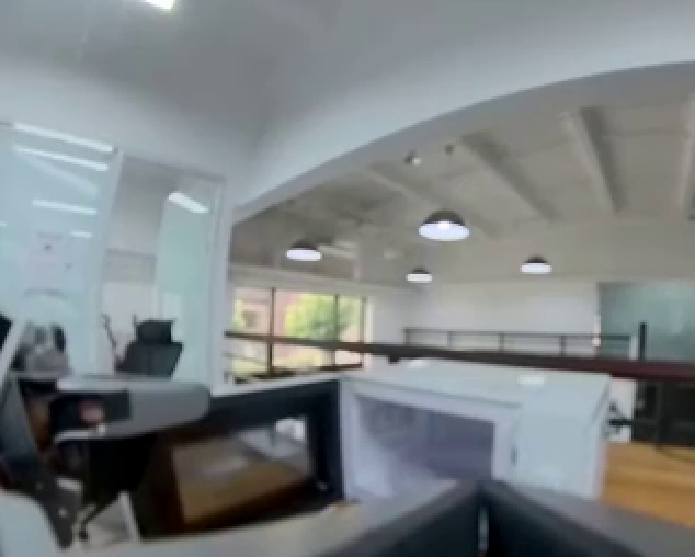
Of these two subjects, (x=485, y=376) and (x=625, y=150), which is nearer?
(x=485, y=376)

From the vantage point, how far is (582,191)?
13.192 feet

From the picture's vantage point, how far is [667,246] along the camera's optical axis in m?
3.292

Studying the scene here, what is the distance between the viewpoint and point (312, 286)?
5758 mm

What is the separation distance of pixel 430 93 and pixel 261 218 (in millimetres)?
4327

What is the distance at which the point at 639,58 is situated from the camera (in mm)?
833

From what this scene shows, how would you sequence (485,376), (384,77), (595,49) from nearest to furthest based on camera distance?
(485,376) < (595,49) < (384,77)

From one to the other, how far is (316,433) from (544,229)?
5.595 meters

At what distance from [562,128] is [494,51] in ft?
8.288

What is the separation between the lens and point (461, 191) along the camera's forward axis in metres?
4.996

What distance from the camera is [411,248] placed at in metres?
6.152

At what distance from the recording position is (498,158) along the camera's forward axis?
3.991m

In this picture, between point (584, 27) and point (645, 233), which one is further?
point (645, 233)

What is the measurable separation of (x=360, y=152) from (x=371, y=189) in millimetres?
3437

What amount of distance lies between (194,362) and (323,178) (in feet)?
6.698

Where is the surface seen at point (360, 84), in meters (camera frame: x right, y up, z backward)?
(0.015, 1.316, -2.194)

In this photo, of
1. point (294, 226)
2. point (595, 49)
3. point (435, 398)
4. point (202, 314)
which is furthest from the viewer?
point (294, 226)

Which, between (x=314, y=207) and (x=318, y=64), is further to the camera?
(x=314, y=207)

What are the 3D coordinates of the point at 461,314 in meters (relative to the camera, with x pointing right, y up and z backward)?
(1.926, -0.610, -5.439)

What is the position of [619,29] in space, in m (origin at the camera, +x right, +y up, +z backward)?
(0.986, 1.117, -0.903)

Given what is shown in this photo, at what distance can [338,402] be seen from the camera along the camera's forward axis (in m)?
0.566

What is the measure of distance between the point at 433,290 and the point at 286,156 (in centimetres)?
376.1

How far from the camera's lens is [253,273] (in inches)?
210.74
